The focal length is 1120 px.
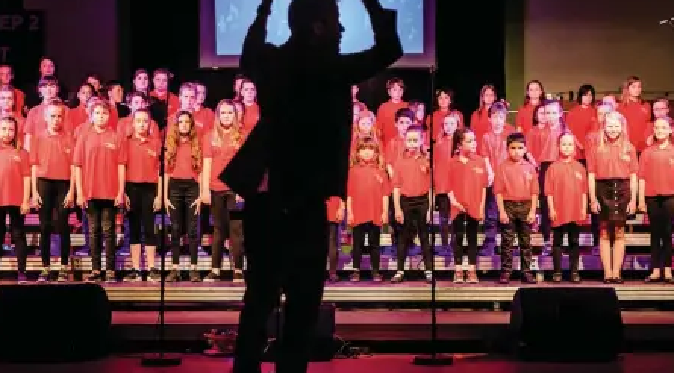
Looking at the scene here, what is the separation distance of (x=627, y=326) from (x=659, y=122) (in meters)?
2.59

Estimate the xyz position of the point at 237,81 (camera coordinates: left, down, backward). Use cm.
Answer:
(98, -103, -1091)

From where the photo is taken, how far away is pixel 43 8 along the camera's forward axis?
14.1 metres

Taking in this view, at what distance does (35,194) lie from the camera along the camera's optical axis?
32.7 feet

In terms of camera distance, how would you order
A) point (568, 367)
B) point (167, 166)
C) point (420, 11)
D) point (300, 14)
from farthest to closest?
point (420, 11)
point (167, 166)
point (568, 367)
point (300, 14)

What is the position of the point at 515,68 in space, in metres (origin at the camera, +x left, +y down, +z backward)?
(-2.33, -1.53, -14.60)

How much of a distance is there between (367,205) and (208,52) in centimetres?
430

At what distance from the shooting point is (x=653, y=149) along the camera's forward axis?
1016 centimetres

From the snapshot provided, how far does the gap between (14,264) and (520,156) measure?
481cm

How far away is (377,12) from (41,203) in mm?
6339

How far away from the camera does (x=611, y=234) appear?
10.1m

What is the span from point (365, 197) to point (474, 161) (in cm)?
112

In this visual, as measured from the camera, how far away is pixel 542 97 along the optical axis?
37.5 ft

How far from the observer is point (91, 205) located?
9.82 metres

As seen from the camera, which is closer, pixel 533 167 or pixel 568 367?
pixel 568 367

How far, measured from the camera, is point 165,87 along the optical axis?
34.3 ft

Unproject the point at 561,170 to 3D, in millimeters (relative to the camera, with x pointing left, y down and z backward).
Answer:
(-2020, -144, -10119)

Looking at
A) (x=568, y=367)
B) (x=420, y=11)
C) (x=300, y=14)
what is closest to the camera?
(x=300, y=14)

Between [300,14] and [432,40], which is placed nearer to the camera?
[300,14]

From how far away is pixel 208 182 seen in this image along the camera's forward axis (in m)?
9.89

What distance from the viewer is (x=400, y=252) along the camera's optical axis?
10.2 metres

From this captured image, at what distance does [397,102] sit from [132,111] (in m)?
3.12

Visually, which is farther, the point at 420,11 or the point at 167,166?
the point at 420,11
